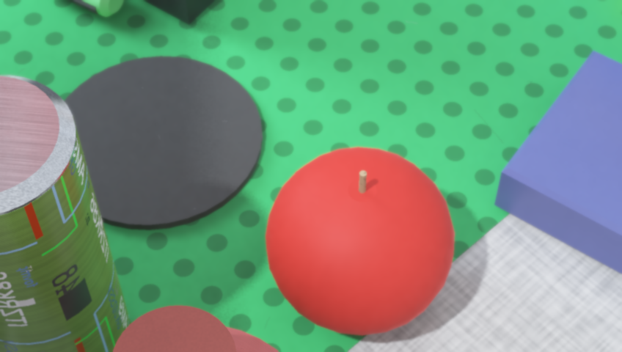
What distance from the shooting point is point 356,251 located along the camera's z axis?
0.390 meters

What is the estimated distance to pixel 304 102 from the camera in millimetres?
508

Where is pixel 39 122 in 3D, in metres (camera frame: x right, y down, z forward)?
(-0.079, -0.016, 0.329)

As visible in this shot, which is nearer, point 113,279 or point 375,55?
point 113,279

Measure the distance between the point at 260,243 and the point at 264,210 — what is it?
0.016 m

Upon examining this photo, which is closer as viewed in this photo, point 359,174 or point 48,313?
point 48,313

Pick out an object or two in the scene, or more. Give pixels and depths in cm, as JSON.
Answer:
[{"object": "coaster", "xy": [165, 140], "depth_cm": 49.0}]

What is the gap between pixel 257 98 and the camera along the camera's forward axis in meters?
0.509

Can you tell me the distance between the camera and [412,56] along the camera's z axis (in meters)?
0.523

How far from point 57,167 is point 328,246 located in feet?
0.355

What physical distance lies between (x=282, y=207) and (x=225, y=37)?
14.7cm

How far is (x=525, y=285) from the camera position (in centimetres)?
45.1

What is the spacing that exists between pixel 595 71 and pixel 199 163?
173mm

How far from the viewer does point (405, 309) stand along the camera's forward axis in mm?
404

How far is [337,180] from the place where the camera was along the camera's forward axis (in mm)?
402

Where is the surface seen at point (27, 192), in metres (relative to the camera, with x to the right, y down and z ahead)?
(-0.080, 0.005, 0.317)

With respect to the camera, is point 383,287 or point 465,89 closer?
point 383,287

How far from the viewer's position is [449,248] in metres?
0.410
